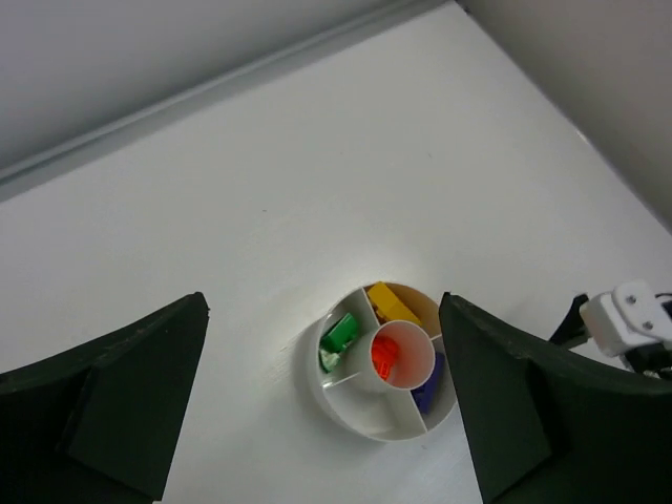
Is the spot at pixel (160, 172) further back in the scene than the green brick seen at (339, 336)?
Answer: yes
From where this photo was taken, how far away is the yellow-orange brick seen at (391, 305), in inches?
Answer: Roughly 15.2 inches.
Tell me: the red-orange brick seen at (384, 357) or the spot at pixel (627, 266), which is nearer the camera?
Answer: The red-orange brick seen at (384, 357), it seems.
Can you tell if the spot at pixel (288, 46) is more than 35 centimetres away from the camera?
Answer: yes
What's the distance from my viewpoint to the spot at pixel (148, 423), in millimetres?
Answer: It's roughly 105 millimetres from the lens.
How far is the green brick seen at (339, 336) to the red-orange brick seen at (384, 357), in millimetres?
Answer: The distance is about 54 millimetres.
